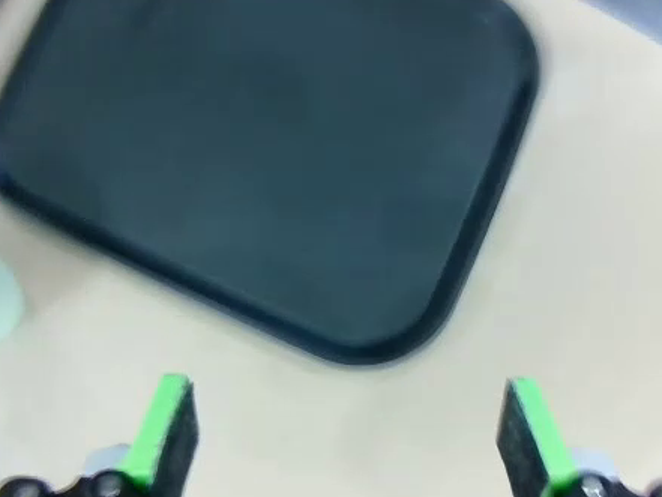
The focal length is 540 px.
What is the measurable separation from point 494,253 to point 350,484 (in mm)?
178

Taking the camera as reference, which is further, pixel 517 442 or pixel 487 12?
pixel 487 12

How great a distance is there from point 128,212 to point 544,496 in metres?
0.304

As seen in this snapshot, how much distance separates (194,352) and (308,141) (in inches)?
5.98

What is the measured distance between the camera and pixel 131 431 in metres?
0.339

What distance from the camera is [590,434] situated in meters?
0.335

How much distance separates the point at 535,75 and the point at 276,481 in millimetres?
314

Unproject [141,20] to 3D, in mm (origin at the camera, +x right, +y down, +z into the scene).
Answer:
(-132, -156, 337)

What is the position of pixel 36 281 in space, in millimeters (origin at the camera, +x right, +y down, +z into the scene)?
(-205, 24, 340)

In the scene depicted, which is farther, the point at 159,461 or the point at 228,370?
the point at 228,370

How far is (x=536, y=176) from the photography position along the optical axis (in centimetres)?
33.4

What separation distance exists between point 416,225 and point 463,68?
0.108m

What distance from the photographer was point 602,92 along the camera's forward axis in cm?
33.4

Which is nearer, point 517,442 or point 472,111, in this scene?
point 517,442

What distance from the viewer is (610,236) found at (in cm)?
33.4

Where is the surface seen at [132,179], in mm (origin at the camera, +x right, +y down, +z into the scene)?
(-129, -44, 335)

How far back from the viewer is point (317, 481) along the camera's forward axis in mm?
338

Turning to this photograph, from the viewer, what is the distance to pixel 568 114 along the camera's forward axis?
13.15 inches

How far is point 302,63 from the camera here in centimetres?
33.4

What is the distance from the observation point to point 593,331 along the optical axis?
0.334 metres

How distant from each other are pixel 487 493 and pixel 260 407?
165mm
